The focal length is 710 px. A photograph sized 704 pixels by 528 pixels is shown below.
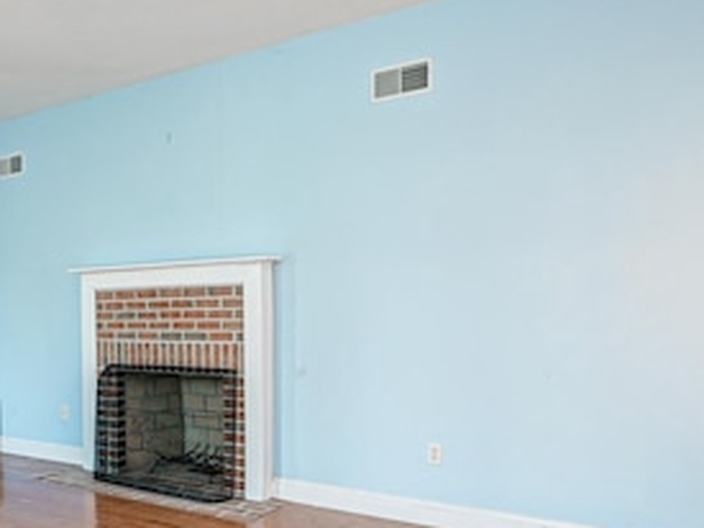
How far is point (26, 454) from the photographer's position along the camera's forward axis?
5.17 meters

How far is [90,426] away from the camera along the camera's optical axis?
15.7ft

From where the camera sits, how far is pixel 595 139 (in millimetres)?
3537

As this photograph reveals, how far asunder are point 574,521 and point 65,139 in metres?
4.20

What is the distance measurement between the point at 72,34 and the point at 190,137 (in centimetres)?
100

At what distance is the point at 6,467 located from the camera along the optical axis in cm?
475

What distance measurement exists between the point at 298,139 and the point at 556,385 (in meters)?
1.95

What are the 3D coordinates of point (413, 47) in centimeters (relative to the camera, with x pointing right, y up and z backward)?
(27, 111, -395)

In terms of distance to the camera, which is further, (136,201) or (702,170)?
(136,201)

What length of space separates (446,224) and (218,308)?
57.3 inches

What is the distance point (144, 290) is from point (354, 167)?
1.64 m

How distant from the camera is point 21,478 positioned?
4.46 meters

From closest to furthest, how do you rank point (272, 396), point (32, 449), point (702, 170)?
point (702, 170) → point (272, 396) → point (32, 449)

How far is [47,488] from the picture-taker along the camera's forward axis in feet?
13.8

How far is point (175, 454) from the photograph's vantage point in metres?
4.83

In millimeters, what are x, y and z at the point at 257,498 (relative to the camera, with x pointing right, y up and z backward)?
(-578, -1401, -4082)

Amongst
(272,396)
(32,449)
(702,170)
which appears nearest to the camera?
(702,170)

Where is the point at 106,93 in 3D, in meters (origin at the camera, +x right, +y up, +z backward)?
(-1.79, 1.22, -4.97)

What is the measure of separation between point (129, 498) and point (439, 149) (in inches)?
106

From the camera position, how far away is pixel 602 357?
3461 millimetres

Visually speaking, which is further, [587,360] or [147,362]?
[147,362]

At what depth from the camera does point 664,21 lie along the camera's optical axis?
11.3 ft

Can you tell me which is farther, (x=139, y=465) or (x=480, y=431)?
(x=139, y=465)
